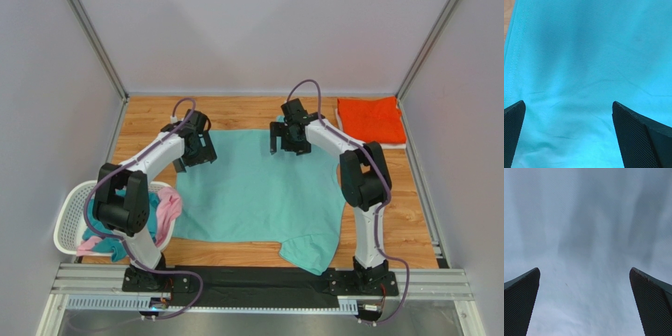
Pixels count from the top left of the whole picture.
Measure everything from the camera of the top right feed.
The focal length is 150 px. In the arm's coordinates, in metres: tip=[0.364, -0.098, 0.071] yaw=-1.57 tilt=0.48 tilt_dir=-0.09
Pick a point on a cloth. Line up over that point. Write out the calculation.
Cloth: at (600, 52)
Where the gripper would land: (566, 80)
Gap right in the image ≈ 0.043 m
Gap up in the image ≈ 0.039 m
Image right, in the arm's axes = (cos(yaw), sin(yaw)) = (cos(-1.57), sin(-1.57)) = (0.001, -1.000)
Image up, in the arm's axes = (-sin(yaw), cos(yaw)) = (1.000, 0.001)
Move = gap right × image right + gap up × image up = 0.043 × (0.001, -1.000) + 0.039 × (1.000, 0.001) = (0.039, -0.043) m
Goal = tip + move = (0.364, -0.098) + (0.039, -0.043) = (0.403, -0.141) m
Distance to move = √(0.039² + (-0.043)²) = 0.058 m
Lined up to begin with (within 0.02 m)? 0.058 ≥ 0.02, so no
